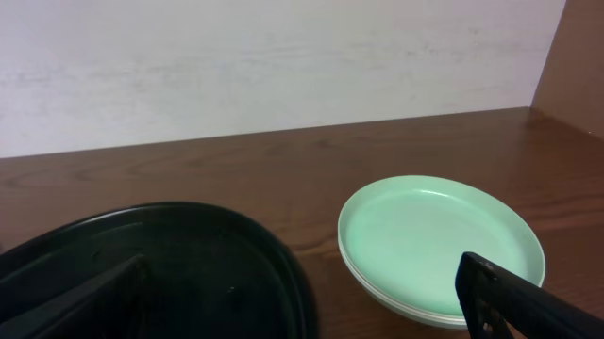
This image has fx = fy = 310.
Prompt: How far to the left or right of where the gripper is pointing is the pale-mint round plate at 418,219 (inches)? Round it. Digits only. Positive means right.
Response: +5

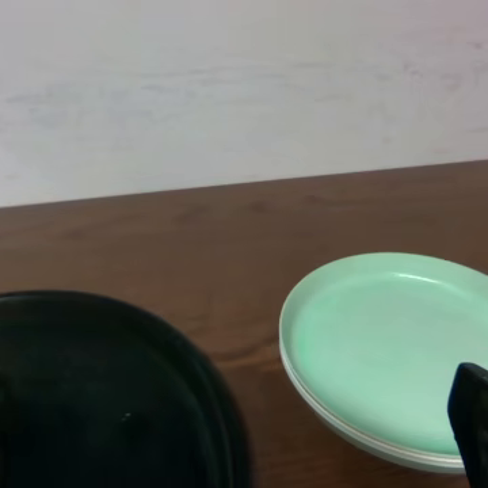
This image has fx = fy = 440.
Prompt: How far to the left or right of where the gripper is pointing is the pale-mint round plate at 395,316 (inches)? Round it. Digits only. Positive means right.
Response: +5

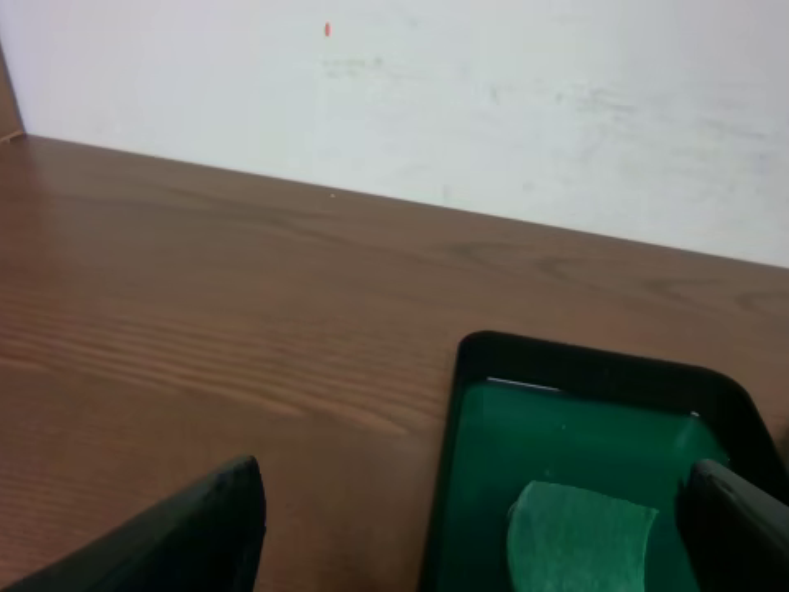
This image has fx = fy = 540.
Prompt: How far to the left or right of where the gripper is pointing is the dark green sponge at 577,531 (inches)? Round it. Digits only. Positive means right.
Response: +2

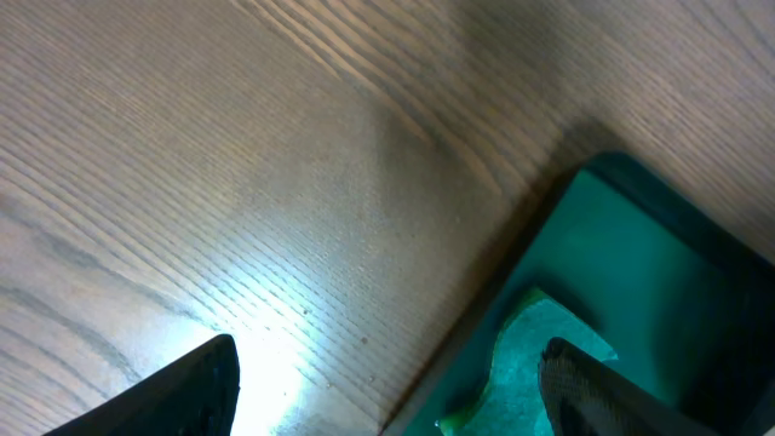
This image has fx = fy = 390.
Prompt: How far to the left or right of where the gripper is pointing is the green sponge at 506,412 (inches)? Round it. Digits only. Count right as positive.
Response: +3

